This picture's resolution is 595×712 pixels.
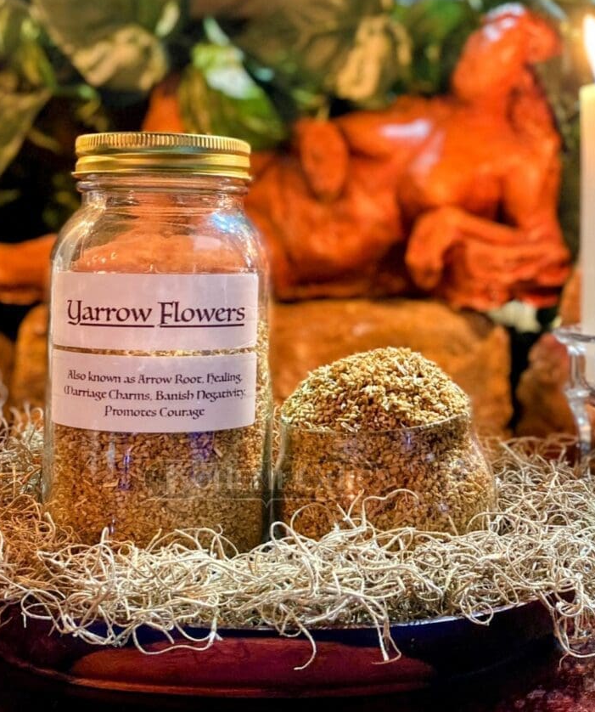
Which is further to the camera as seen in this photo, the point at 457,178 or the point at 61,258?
the point at 457,178

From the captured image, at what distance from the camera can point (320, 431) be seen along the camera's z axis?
1.88ft

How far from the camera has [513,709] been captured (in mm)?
496

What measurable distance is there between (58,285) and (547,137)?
590mm

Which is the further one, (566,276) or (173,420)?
(566,276)

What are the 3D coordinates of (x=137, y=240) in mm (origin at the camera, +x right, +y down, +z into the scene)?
(-94, -69, 570)

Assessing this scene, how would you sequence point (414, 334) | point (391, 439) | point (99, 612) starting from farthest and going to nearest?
point (414, 334) → point (391, 439) → point (99, 612)

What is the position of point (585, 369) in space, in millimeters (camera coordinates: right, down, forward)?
(219, 10, 754)

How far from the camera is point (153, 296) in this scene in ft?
1.75

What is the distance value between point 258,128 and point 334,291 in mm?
184

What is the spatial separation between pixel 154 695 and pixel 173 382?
0.54 feet

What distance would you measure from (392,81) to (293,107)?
0.11 m

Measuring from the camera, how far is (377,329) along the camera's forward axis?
3.18 ft

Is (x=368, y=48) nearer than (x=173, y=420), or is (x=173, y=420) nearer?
(x=173, y=420)

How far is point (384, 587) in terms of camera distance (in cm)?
50

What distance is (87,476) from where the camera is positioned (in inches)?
21.8

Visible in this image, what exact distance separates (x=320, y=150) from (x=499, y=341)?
0.26 metres

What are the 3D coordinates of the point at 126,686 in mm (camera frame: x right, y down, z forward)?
(-83, 161, 472)

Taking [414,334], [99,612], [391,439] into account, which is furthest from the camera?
[414,334]

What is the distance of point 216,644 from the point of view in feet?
1.53

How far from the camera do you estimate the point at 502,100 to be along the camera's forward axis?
0.99 metres

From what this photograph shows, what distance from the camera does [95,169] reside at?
21.5 inches

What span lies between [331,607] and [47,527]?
18 centimetres
